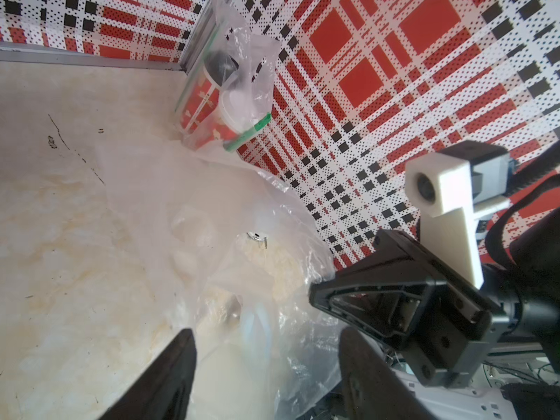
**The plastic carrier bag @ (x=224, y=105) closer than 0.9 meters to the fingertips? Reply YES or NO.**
YES

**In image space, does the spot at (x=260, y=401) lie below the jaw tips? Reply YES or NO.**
YES

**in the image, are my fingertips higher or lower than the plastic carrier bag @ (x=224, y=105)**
lower

